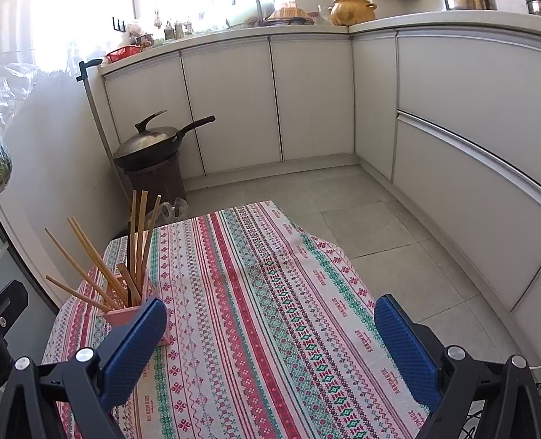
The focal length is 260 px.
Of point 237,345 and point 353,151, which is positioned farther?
point 353,151

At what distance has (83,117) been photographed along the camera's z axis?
76.4cm

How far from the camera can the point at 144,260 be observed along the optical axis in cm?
32.1

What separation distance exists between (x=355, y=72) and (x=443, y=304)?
1075mm

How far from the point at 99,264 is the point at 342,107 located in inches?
48.34

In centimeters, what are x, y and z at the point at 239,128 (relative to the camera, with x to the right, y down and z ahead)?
(-14.5, -43.3, 117.4)

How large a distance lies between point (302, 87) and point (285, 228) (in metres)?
0.863

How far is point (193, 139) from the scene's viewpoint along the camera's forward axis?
116.6 cm

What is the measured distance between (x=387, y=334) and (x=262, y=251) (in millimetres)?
400

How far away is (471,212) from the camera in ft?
1.874

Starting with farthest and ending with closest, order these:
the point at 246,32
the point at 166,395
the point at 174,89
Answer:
1. the point at 174,89
2. the point at 246,32
3. the point at 166,395

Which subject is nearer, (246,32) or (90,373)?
(90,373)

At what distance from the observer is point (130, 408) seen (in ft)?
0.798

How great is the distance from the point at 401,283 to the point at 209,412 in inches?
25.51

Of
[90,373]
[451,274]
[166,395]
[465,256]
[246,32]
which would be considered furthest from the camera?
[246,32]

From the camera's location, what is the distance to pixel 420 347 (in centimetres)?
6.4

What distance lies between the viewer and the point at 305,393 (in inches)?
10.28

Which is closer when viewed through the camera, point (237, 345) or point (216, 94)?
point (237, 345)

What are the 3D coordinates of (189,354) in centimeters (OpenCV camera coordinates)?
(-11.7, 19.3, 32.4)

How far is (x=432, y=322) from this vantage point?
55.4 cm

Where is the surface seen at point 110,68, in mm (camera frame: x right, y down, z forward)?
(-734, -705, 875)

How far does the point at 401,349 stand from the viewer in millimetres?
75

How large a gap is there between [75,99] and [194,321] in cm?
93.4
